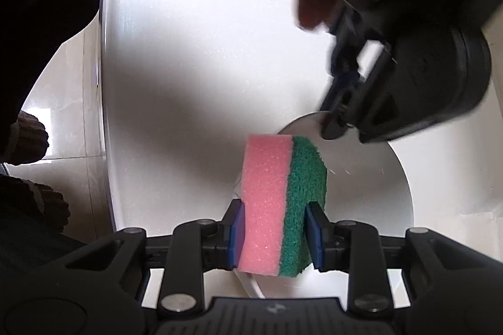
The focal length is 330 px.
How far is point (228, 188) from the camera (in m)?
0.264
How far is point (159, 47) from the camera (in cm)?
25.9
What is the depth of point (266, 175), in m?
0.129
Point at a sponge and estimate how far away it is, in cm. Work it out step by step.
Location: (283, 175)
Endpoints: (277, 275), (287, 135)
Size in pixels = √((287 - 277)² + (275 - 135)²) = 140 px
Physical size ≈ 5.6 cm
Depth = focal length × physical size / size in pixels = 330 × 5.6 / 140 = 13.2 cm
